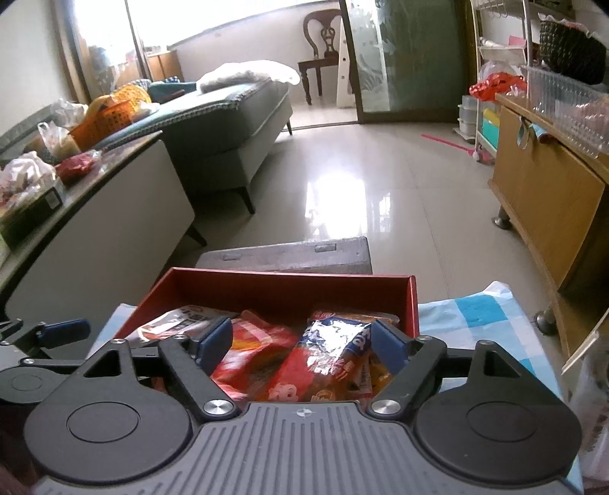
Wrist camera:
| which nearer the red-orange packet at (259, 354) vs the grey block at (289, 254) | the red-orange packet |
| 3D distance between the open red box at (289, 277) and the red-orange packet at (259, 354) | 8.3 cm |
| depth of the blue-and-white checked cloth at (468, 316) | 27.0 cm |
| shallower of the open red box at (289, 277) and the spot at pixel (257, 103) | the open red box at (289, 277) |
